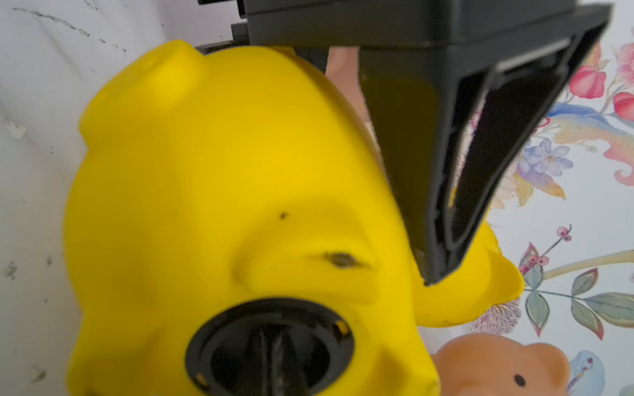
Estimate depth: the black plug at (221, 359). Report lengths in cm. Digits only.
9.1

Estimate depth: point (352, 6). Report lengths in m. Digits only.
0.072

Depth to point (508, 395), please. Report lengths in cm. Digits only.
29.8

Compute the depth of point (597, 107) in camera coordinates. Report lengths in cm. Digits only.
52.6

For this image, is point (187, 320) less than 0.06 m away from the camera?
no

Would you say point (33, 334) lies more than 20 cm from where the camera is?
no

